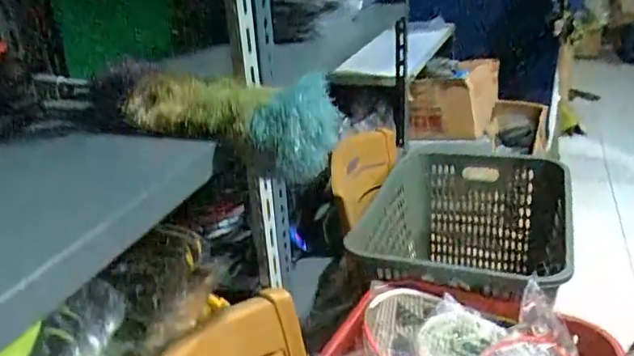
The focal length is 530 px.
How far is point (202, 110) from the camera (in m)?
0.622
